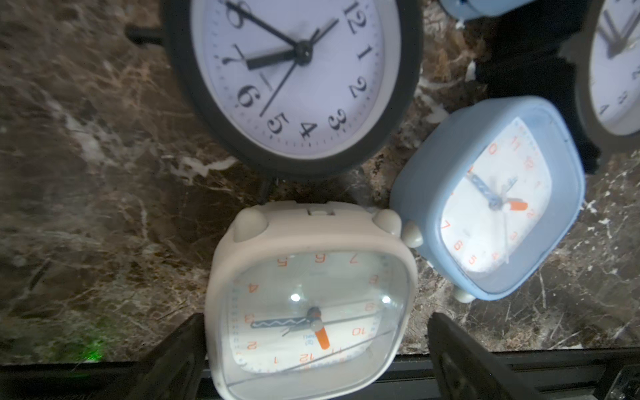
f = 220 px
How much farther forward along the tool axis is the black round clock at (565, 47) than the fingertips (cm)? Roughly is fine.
Something like 5 centimetres.
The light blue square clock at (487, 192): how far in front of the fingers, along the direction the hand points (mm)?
48 millimetres in the pointing direction.
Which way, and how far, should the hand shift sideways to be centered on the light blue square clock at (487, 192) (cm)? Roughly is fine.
9 centimetres right to line up with the light blue square clock at (487, 192).
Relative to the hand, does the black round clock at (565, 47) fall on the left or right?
Hmm, right.
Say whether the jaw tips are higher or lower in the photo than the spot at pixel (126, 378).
The jaw tips are higher in the photo.
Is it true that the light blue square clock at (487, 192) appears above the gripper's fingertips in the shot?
Yes.
